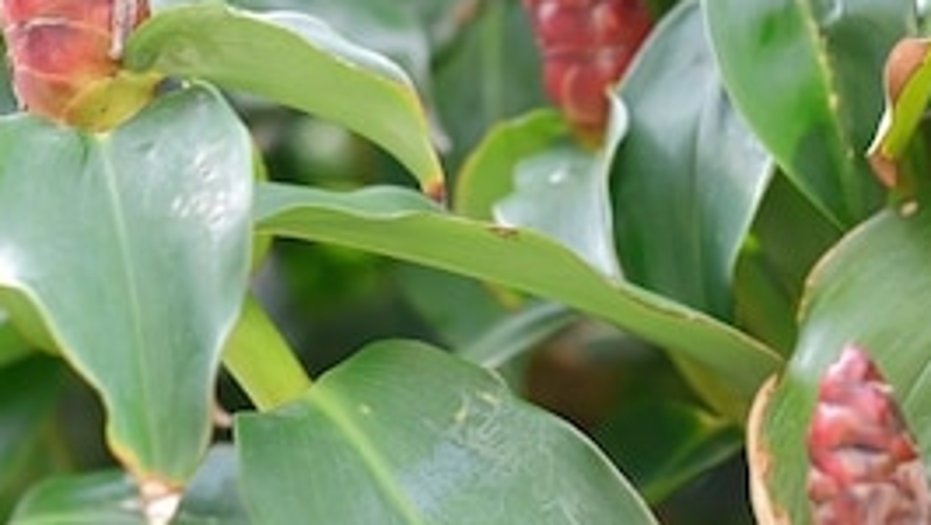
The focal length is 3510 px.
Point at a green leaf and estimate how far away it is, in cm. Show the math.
Location: (509, 267)
Opposite edges: (264, 190), (775, 365)
Apparent size = sqrt((775 - 264)^2 + (365 - 190)^2) = 540 px
Actual size ≈ 10.4 cm
Depth = focal length * actual size / apparent size = 3510 * 10.4 / 540 = 67.6 cm
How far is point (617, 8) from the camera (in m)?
0.78
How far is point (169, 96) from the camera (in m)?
0.67
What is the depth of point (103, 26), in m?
0.66
